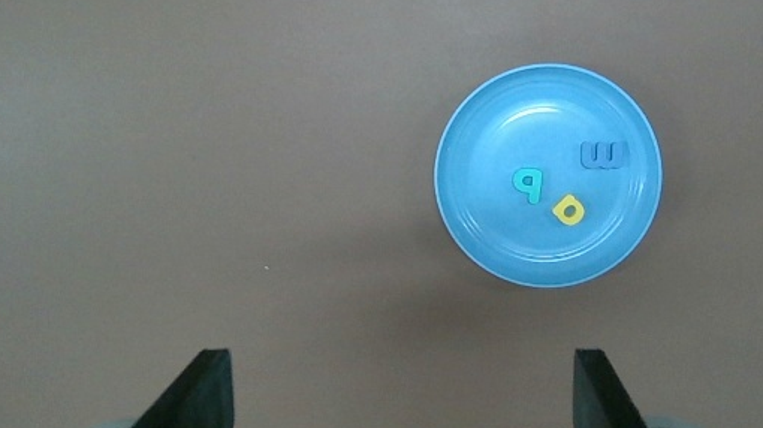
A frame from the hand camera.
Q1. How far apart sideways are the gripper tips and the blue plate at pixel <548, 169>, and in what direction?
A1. Just about 10.6 centimeters right.

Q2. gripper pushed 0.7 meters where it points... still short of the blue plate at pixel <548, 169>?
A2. no

